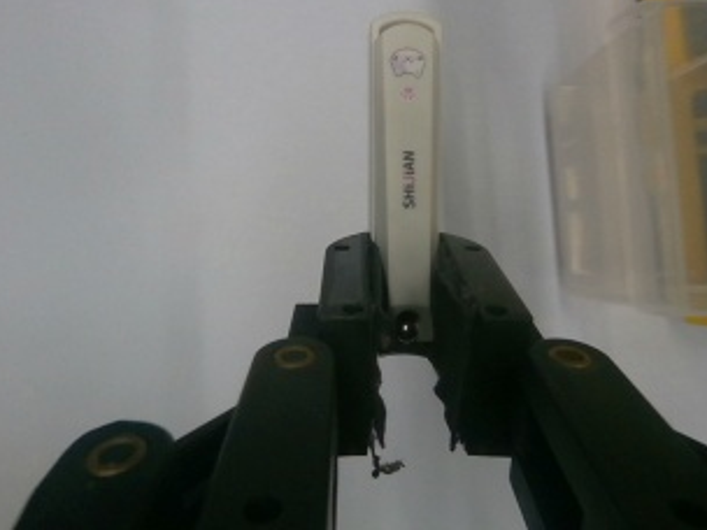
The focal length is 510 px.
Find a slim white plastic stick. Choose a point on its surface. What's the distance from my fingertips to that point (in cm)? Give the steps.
Where the fingertips would meet: at (392, 289), depth ≈ 11.2 cm
Slim white plastic stick: at (403, 147), depth ≈ 8.3 cm
Ahead = object depth - fingertip depth = 8.3 - 11.2 = -2.9 cm
Right of the fingertips ≈ 0.0 cm
Down from the fingertips ≈ -2.5 cm
Straight-line distance = √(ahead² + right² + down²) = √((-2.9)² + 0.0² + (-2.5)²) = 3.8 cm
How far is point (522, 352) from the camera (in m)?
0.076
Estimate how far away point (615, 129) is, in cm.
20.6
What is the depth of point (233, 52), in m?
0.260
